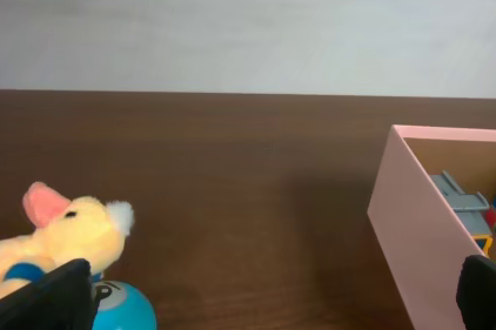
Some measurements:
### Which side of the photo, bottom or top, should a crop start from so that the yellow toy near 82,230 disappears before the blue ball near 124,329?
Top

### The yellow toy near 82,230 would vanish from the frame earliest under a pan in which direction, left or right?
Right

